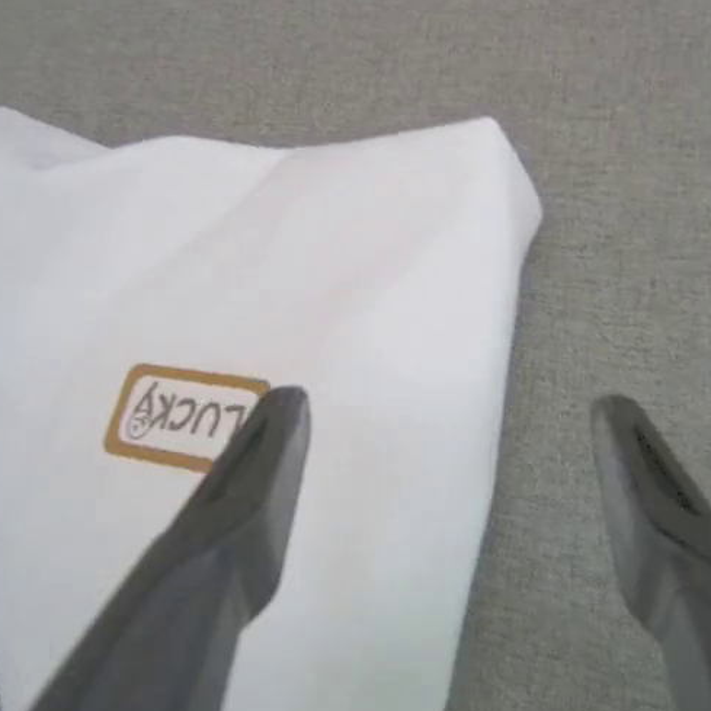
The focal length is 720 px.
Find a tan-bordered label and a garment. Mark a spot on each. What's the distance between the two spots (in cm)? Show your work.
Tan-bordered label: at (185, 407), depth ≈ 16.5 cm
Garment: at (153, 276), depth ≈ 18.0 cm
Offset in the image plane ≈ 3.4 cm
Depth offset = 18.0 − 16.5 = 1.5 cm
Straight-line distance = √(offset in the image plane² + depth offset²) = √(3.4² + 1.5²) = 3.7 cm
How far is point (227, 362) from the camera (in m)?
0.17
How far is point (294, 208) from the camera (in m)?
0.17
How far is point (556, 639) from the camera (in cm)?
16.0
